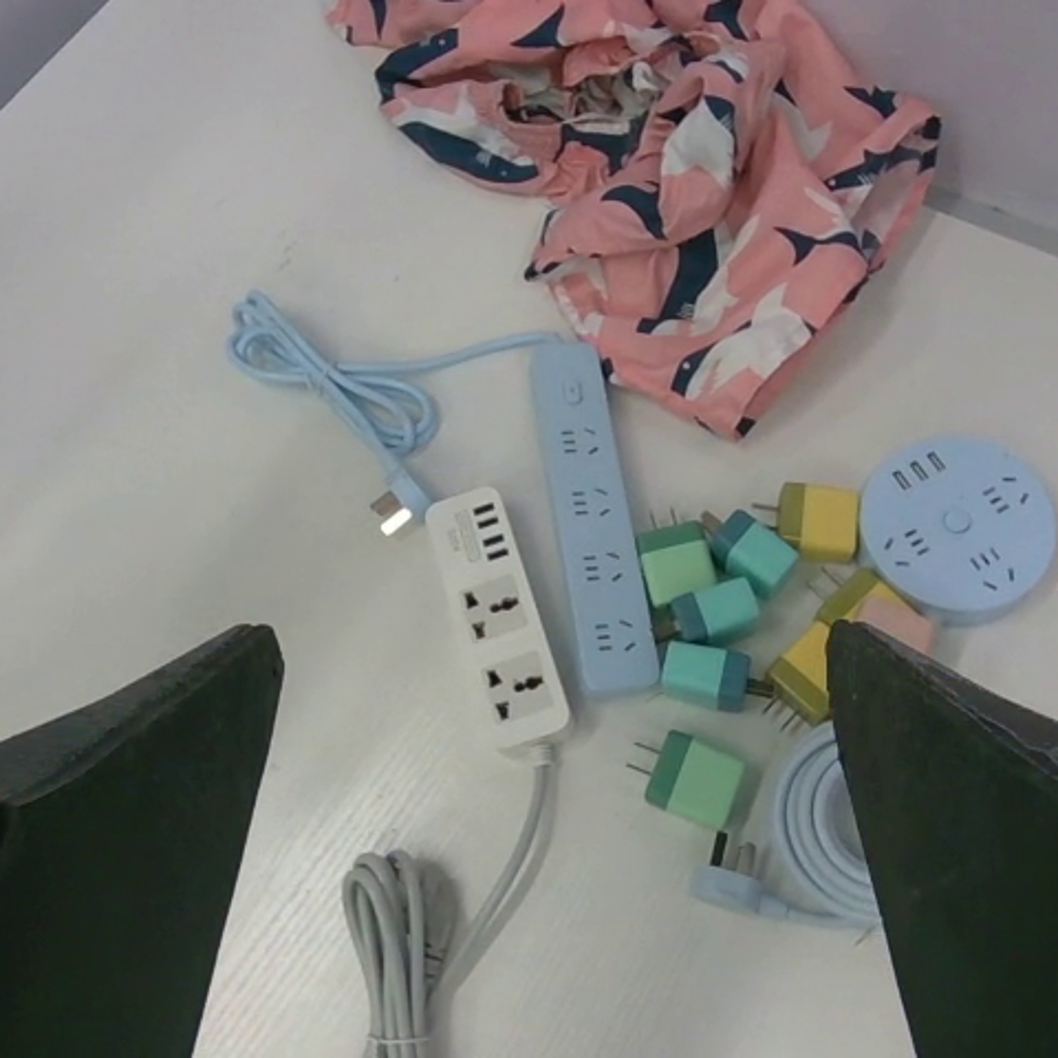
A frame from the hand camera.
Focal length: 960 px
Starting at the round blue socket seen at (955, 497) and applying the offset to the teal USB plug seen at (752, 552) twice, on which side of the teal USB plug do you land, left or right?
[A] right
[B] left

[B]

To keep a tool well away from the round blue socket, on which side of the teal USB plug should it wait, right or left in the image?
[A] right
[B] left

[B]

